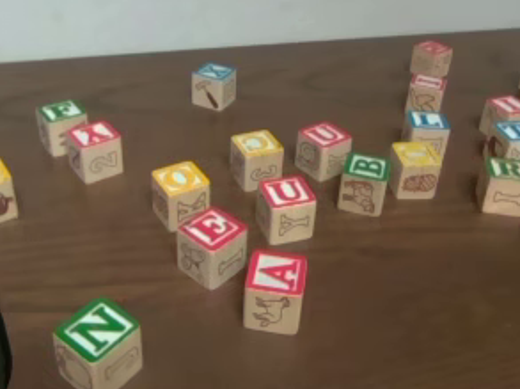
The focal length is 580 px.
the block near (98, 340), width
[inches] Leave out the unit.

1.7

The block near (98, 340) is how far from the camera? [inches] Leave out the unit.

10.2

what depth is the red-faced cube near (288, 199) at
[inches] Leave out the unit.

14.1

